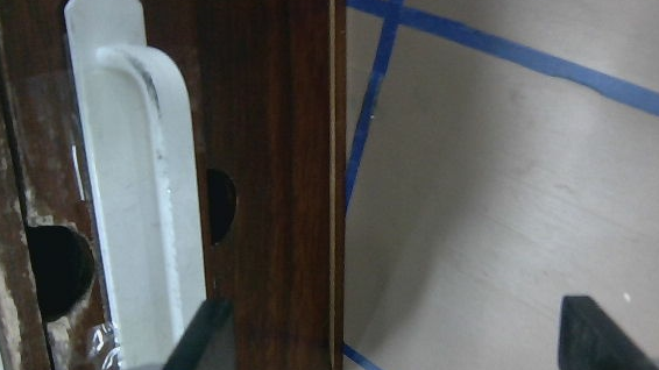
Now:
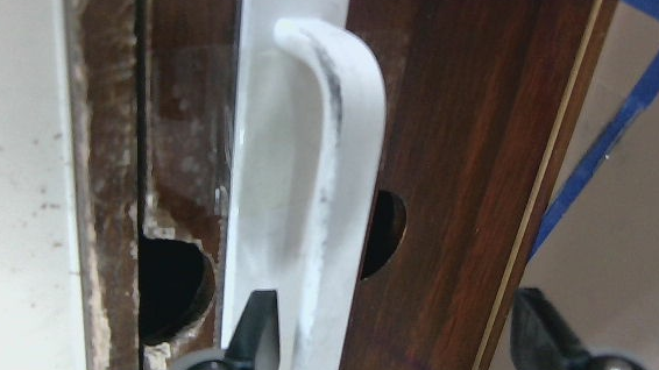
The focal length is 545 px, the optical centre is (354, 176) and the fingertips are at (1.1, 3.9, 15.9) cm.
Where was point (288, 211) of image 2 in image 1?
[138, 187]
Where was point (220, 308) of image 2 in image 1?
[102, 279]
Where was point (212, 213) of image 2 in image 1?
[79, 199]
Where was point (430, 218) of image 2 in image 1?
[255, 187]
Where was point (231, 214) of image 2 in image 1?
[94, 199]
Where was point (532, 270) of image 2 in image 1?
[351, 219]
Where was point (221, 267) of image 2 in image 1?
[96, 243]
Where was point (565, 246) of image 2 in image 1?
[366, 192]
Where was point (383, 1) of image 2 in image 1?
[170, 27]
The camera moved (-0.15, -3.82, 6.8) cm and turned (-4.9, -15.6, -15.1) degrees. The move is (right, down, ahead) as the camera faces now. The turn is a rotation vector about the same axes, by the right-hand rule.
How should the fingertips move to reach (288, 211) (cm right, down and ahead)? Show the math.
In image 1: (138, 187)
Lens distortion: small
Without the rotation = (138, 187) rotated by (4.9, 15.6, 15.1) degrees = (304, 107)
Shift in y = 107 - 211 = -104 px
Pixels from centre = 107 - 176 = -69 px
Depth = (focal length * move down - pixels from centre * move ahead) / shift = (545 * (-3.82) - (-69) * 6.8) / (-104) = (-2081.9 - (-469.2)) / (-104) = -1612.7 / (-104) = 15.5 cm
Right of the camera = (x - centre x) * depth / focal length = (288 - 354) * 15.5 / 545 = -1.9 cm
Down from the camera = (y - centre y) * depth / focal length = (211 - 176) * 15.5 / 545 = 1.0 cm
From the fingertips = (right, down, depth) - fingertips = (-1.9, 1.0, 15.5) - (1.1, 3.9, 15.9) = (-3.0, -2.9, -0.4) cm
Would closing now pinch that exact spot? no
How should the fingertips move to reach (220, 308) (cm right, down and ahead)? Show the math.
In image 1: (102, 279)
Lens distortion: small
Without the rotation = (102, 279) rotated by (4.9, 15.6, 15.1) degrees = (255, 181)
Shift in y = 181 - 308 = -127 px
Pixels from centre = 181 - 176 = 5 px
Depth = (focal length * move down - pixels from centre * move ahead) / shift = (545 * (-3.82) - 5 * 6.8) / (-127) = (-2081.9 - 34) / (-127) = -2115.9 / (-127) = 16.7 cm
Right of the camera = (x - centre x) * depth / focal length = (220 - 354) * 16.7 / 545 = -4.1 cm
Down from the camera = (y - centre y) * depth / focal length = (308 - 176) * 16.7 / 545 = 4.0 cm
From the fingertips = (right, down, depth) - fingertips = (-4.1, 4.0, 16.7) - (1.1, 3.9, 15.9) = (-5.2, 0.1, 0.8) cm
Would closing now pinch that exact spot? no
